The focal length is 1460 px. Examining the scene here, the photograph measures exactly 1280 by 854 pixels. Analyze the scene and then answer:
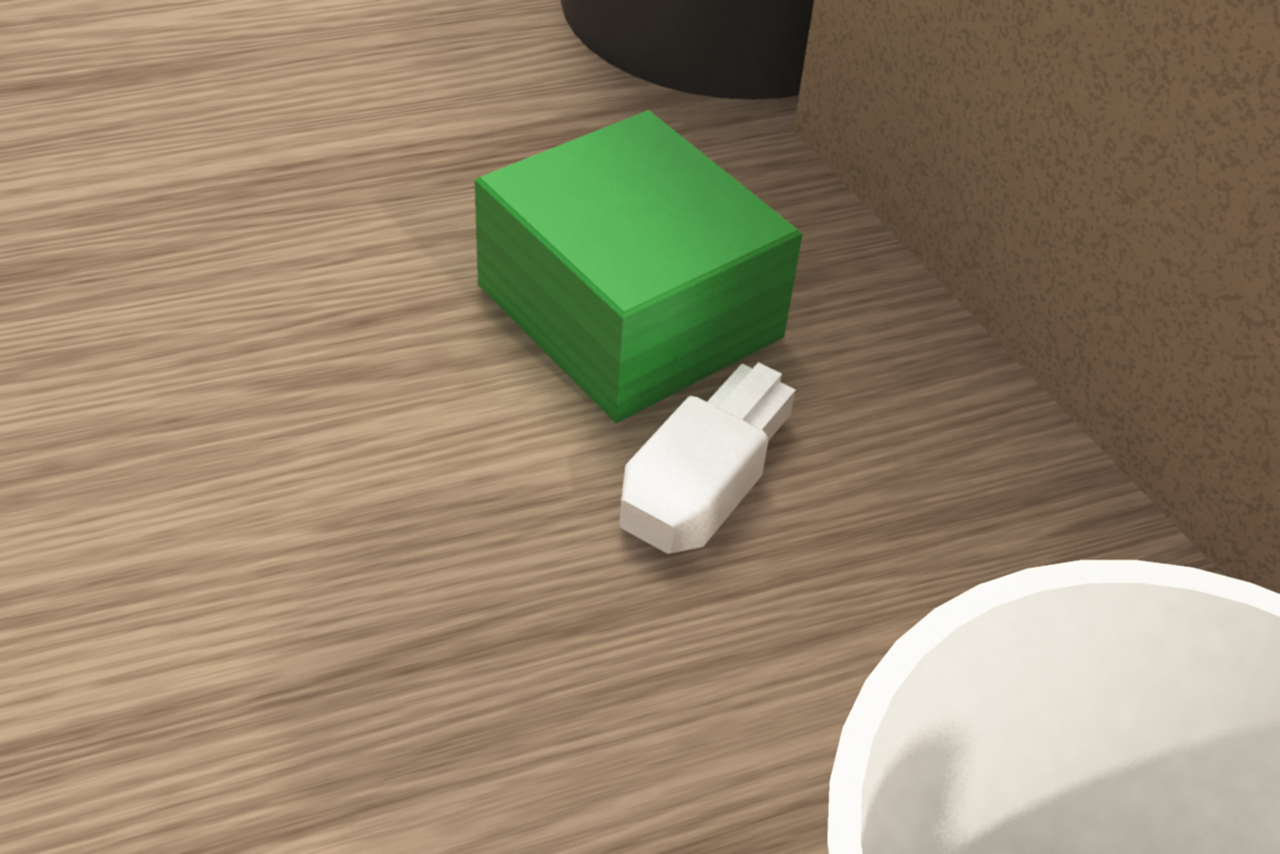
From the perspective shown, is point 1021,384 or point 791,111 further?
point 791,111

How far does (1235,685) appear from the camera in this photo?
0.531 ft

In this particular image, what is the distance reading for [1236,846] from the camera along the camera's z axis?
17.3 cm

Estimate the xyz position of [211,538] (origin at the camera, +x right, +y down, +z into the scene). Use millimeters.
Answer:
(-74, 19, 252)

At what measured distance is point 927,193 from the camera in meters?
0.30

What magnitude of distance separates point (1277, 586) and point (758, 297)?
0.343 feet

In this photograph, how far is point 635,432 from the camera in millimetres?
274

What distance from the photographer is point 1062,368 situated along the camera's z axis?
281 millimetres

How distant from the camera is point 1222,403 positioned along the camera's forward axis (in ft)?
0.81

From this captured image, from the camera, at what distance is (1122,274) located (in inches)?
10.17

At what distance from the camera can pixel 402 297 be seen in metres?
0.30

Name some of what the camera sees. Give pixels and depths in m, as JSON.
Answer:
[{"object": "block", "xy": [634, 261], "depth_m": 0.265}]

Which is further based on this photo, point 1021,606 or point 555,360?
point 555,360

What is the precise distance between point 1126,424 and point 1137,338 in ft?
0.06

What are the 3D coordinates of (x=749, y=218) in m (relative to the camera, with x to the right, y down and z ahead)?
(0.021, -0.039, 0.275)

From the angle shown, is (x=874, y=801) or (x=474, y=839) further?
(x=474, y=839)

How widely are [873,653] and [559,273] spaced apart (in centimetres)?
8.8

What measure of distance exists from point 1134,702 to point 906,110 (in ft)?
0.54
